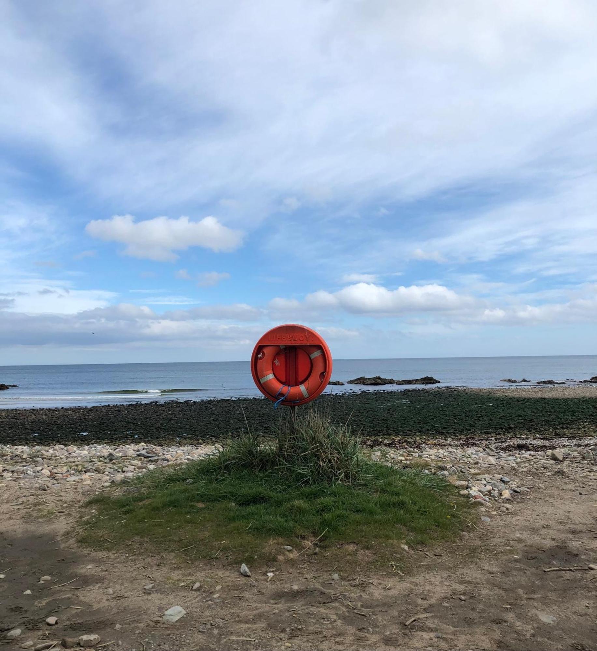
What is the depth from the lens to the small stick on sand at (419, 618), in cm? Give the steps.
Edge pixels: (404, 625), (430, 613)
Real size across the line of sight ≈ 19.5 cm
Apparent size = √((430 − 404)² + (625 − 613)²) = 29 px
Focal length ≈ 510 px
Depth = focal length × real size ÷ apparent size = 510 × 19.5 ÷ 29 = 342.9 cm
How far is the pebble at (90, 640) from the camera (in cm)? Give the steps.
Edge pixels: (78, 642), (100, 639)
Real size across the line of sight ≈ 14.7 cm
Apparent size = √((100 − 78)² + (642 − 639)²) = 22 px
Depth = focal length × real size ÷ apparent size = 510 × 14.7 ÷ 22 = 340.8 cm
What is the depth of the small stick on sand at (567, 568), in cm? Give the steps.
Edge pixels: (543, 570), (590, 568)
Real size across the line of sight ≈ 38.9 cm
Apparent size = √((590 − 543)² + (570 − 568)²) = 47 px
Depth = focal length × real size ÷ apparent size = 510 × 38.9 ÷ 47 = 422.1 cm
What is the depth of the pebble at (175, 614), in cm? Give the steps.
Edge pixels: (164, 620), (182, 608)
Real size across the line of sight ≈ 16.1 cm
Apparent size = √((182 − 164)² + (620 − 608)²) = 22 px
Depth = focal length × real size ÷ apparent size = 510 × 16.1 ÷ 22 = 373.2 cm
